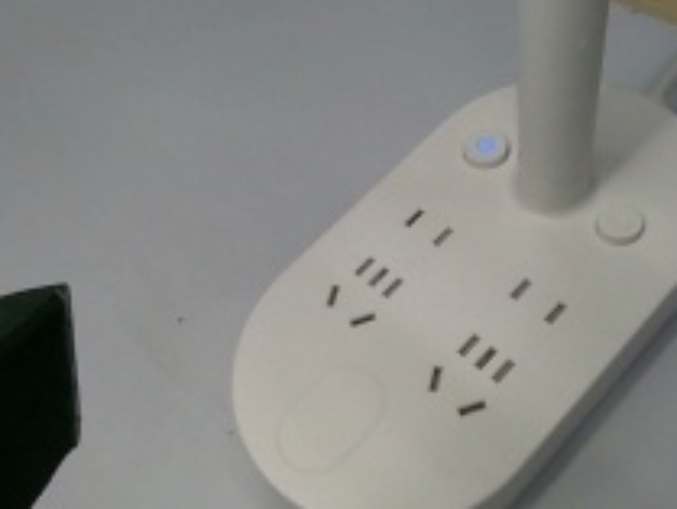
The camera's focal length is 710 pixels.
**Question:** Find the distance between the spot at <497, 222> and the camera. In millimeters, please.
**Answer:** Looks like 228 millimeters.

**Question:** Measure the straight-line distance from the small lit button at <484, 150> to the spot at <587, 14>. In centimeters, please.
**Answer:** Just about 8.3 centimeters.

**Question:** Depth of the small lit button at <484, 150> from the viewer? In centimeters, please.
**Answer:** Approximately 24.2 centimeters.

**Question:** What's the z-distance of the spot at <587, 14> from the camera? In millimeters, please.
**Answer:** I'd say 162 millimeters.

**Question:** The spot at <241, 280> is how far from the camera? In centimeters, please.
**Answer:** About 27.6 centimeters from the camera.

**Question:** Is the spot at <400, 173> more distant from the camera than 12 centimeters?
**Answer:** Yes

